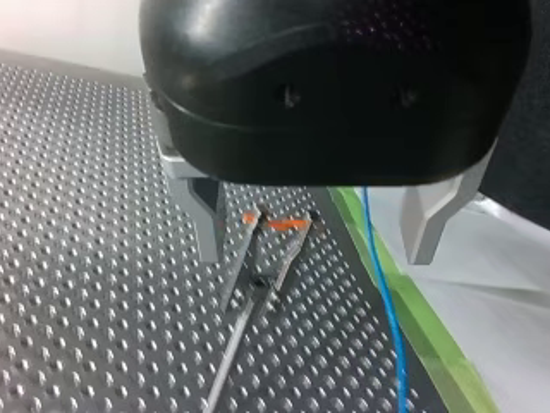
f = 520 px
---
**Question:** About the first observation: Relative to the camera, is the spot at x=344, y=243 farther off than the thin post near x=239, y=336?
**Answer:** yep

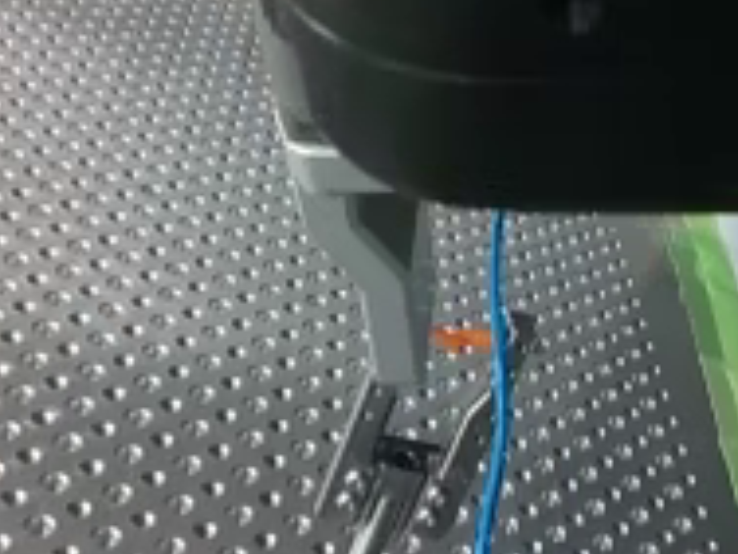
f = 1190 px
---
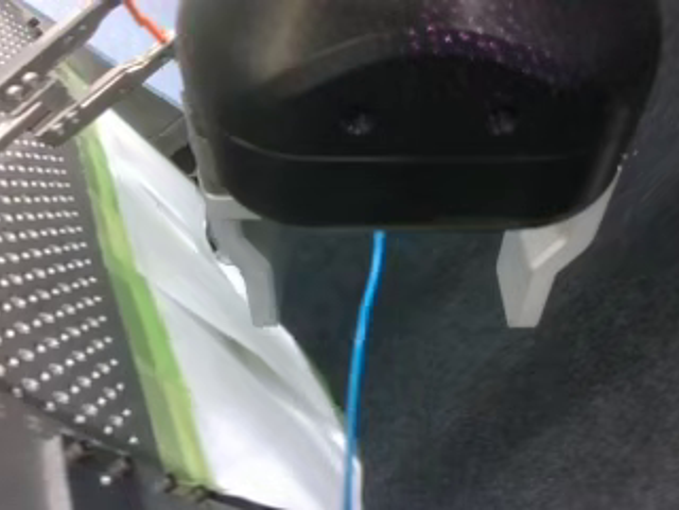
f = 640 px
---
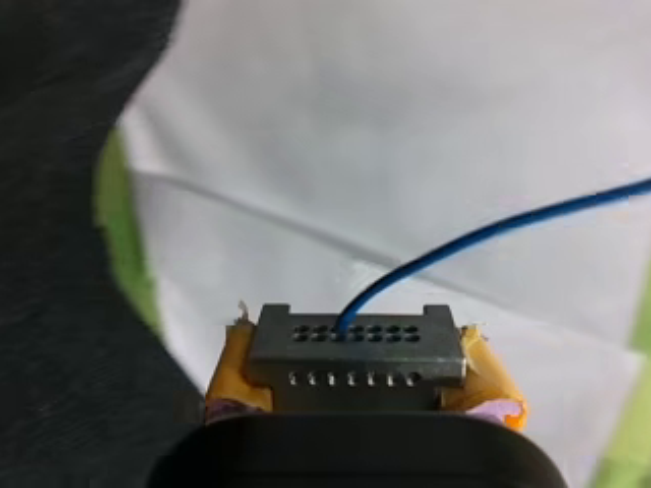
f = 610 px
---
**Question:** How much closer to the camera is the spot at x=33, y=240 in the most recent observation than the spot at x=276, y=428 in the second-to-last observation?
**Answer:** 13.9 cm

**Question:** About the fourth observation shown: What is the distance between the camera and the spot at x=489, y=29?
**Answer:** 31.2 cm

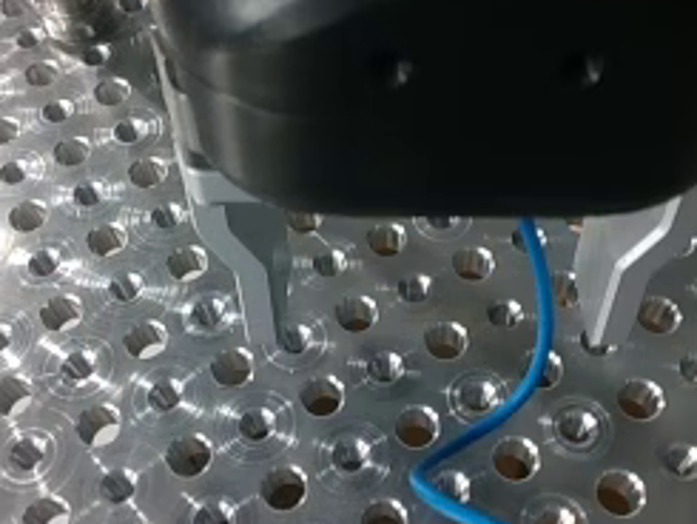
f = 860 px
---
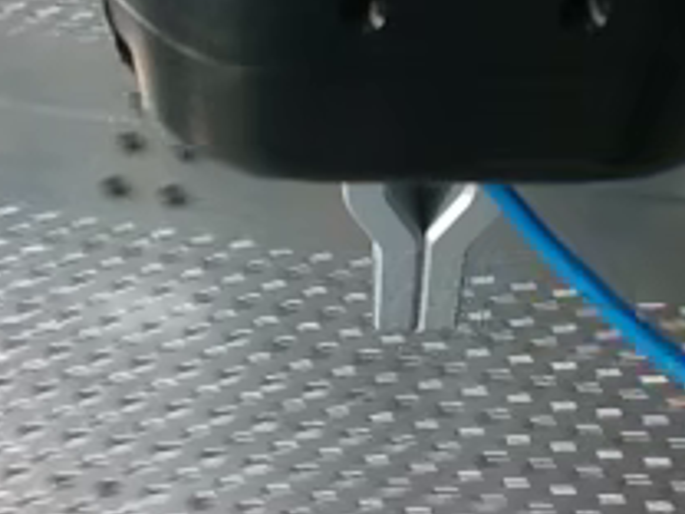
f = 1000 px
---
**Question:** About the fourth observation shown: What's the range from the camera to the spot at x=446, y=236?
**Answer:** 38.1 cm

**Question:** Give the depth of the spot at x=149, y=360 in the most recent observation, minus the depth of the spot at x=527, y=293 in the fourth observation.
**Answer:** 9.6 cm

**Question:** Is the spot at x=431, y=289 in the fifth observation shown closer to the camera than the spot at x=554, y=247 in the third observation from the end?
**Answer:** yep

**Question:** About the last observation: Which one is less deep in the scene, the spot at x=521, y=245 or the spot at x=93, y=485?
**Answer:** the spot at x=93, y=485

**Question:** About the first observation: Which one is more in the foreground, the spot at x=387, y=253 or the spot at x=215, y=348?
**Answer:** the spot at x=215, y=348

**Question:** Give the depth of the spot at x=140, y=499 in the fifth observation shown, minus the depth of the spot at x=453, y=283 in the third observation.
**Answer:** -70.9 cm

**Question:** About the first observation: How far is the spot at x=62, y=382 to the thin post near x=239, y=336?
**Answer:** 12.7 cm

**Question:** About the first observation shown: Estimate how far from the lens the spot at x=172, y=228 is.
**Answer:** 50.1 cm

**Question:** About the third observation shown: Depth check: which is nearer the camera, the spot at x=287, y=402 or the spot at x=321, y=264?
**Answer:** the spot at x=287, y=402

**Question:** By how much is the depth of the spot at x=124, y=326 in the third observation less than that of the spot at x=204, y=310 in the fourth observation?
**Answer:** 8.0 cm

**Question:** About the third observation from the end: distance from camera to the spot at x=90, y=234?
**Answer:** 53.4 cm

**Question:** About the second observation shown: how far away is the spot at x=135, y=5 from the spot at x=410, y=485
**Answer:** 54.7 cm

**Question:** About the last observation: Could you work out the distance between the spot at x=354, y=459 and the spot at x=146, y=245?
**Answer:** 15.1 cm

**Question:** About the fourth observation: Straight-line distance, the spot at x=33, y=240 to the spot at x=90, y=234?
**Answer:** 6.9 cm

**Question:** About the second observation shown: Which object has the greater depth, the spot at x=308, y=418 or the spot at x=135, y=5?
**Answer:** the spot at x=135, y=5

